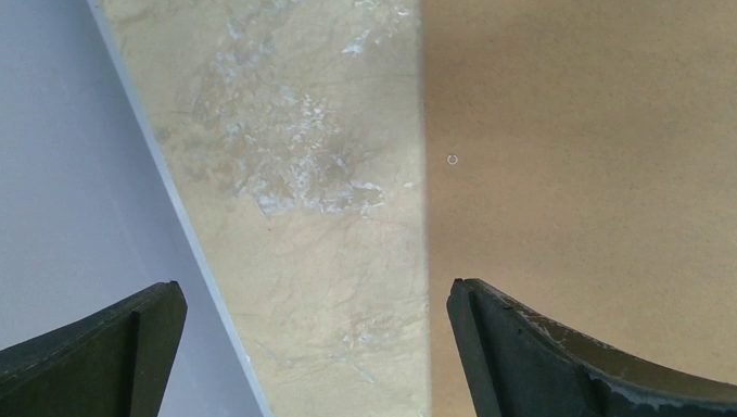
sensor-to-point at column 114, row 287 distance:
27.0 cm
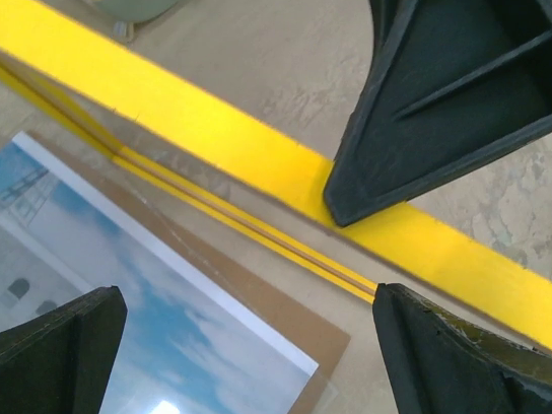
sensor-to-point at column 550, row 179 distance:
55.2 cm
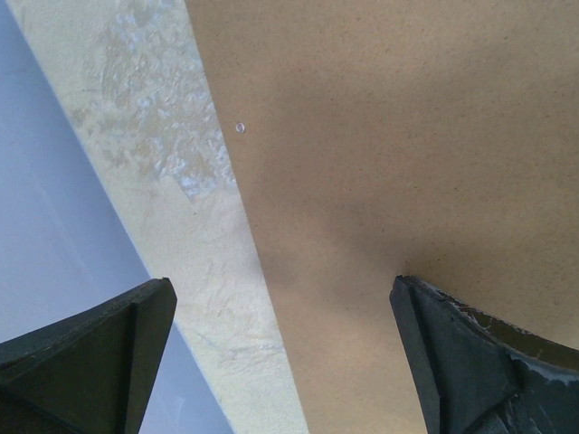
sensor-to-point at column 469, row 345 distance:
8.9 cm
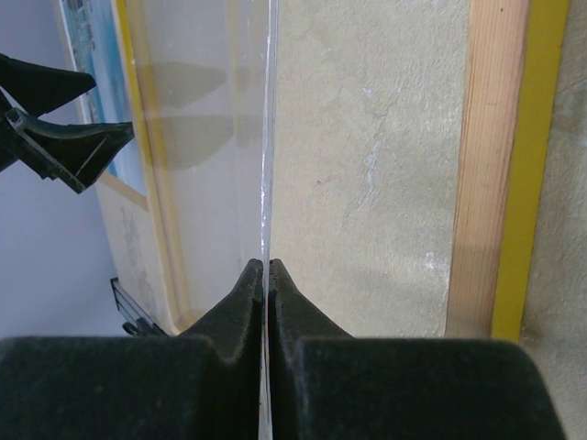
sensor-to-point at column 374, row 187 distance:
17.1 cm
